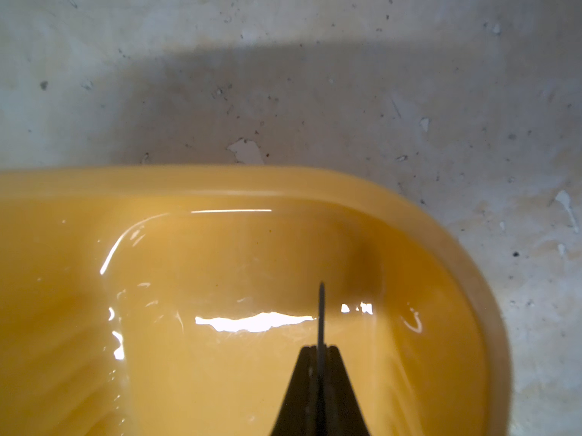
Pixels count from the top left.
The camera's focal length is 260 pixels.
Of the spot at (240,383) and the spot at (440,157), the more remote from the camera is the spot at (240,383).
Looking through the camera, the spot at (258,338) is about 126 mm away.
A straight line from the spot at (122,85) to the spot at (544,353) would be 233 mm long.
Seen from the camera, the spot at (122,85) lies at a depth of 118 mm.
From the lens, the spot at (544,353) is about 118 mm away.
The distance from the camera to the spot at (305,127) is 112 mm.
